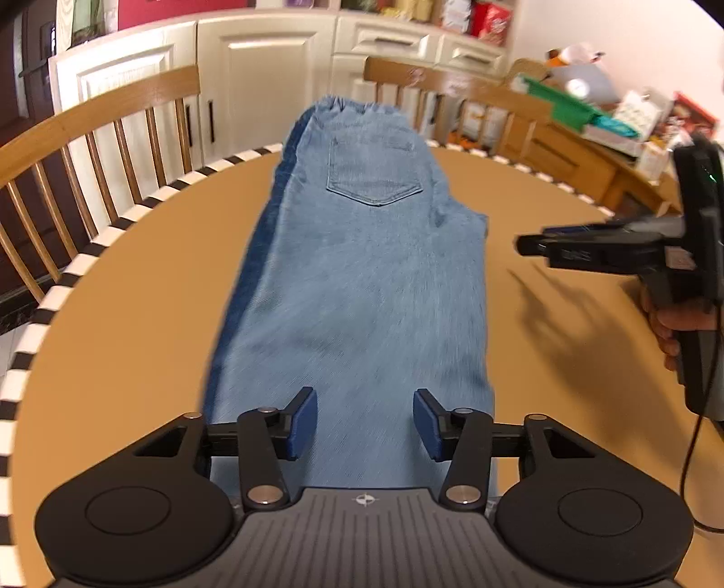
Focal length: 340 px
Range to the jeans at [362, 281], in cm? 22.7 cm.
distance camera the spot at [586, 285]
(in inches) 12.2 in.
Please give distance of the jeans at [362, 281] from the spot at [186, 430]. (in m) 0.165 m.
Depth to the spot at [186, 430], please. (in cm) 7.8 cm.
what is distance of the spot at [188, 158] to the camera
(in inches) 20.0 in.
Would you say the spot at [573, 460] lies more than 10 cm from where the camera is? No.
